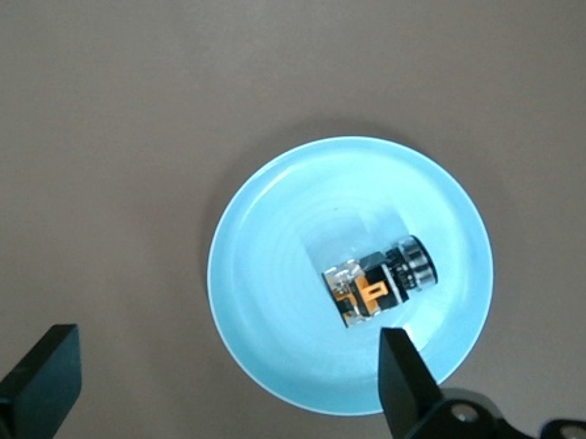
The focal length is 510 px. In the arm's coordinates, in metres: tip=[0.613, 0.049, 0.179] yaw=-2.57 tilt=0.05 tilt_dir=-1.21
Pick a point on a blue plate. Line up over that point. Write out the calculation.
Blue plate: at (337, 199)
Going straight down, the gripper lands at: (243, 245)
Gap right in the picture ≈ 0.064 m
Gap up in the picture ≈ 0.029 m
Picture right, in the arm's axes = (cos(yaw), sin(yaw)) = (cos(-2.57), sin(-2.57)) = (-0.841, -0.541)
Picture up, in the arm's axes = (-sin(yaw), cos(yaw)) = (0.541, -0.841)
Move = gap right * picture right + gap up * picture up = 0.064 * (-0.841, -0.541) + 0.029 * (0.541, -0.841) = (-0.038, -0.059) m
New position = tip + move = (0.613, 0.049) + (-0.038, -0.059) = (0.575, -0.010) m
Length of the move = sqrt((-0.038)^2 + (-0.059)^2) = 0.070 m
Lined up already (within 0.02 m)? 0.070 >= 0.02, so no
